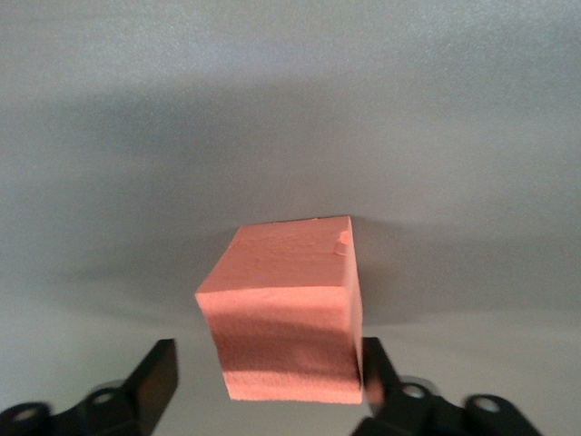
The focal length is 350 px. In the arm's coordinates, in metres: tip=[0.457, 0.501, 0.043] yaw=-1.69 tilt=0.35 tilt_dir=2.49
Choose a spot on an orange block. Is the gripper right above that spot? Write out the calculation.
Orange block: pixel (286, 309)
Going straight down, the gripper lands at: (269, 347)
Error right in the image ≈ 0.013 m
Error up in the image ≈ 0.038 m
Image right, in the arm's axes = (cos(yaw), sin(yaw)) = (cos(-1.69), sin(-1.69)) = (-0.119, -0.993)
Image up, in the arm's axes = (-sin(yaw), cos(yaw)) = (0.993, -0.119)
Move = error right · image right + error up · image up = 0.013 · (-0.119, -0.993) + 0.038 · (0.993, -0.119) = (0.036, -0.017) m
New position = tip + move = (0.457, 0.501) + (0.036, -0.017) = (0.493, 0.484) m
Distance to move = √(0.036² + (-0.017)²) = 0.040 m
Lined up (within 0.02 m)? 0.040 ≥ 0.02, so no
